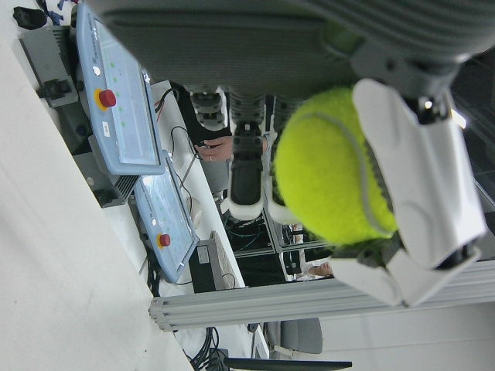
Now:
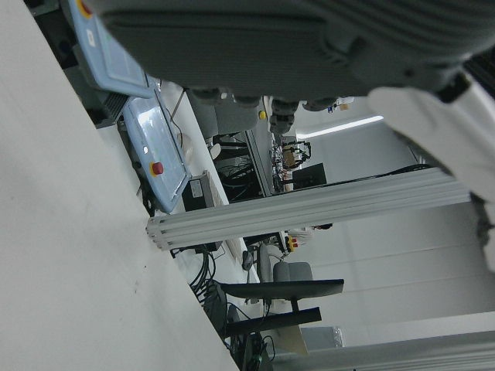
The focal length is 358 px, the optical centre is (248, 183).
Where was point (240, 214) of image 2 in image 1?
[243, 300]
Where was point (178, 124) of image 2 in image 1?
[188, 189]
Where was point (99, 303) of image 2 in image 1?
out of view
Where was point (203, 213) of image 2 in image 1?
[206, 297]
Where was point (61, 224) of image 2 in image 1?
[62, 321]
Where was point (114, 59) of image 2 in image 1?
[127, 143]
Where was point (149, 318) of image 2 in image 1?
out of view
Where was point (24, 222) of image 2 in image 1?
[25, 326]
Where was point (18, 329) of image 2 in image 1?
out of view
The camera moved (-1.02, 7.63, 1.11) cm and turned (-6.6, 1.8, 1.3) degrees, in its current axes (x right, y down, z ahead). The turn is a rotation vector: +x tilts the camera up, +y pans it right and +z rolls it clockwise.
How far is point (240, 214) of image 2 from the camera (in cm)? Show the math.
In image 1: (243, 300)
Lens distortion: small
With the camera's turn undone = (243, 300) rotated by (6.6, -1.8, -1.3) degrees = (234, 256)
Shift in y = 256 − 214 = 42 px
Pixels from centre = 256 − 183 = 73 px
Depth = (focal length × move down − pixels from centre × move ahead) / shift = (358 × 7.63 − 73 × 1.11) / 42 = (2731.54 − 81.03) / 42 = 2650.51 / 42 = 63.1 cm
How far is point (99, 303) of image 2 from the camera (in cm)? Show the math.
In image 1: out of view, so can't triangulate
Estimated depth ≈ 49.8 cm
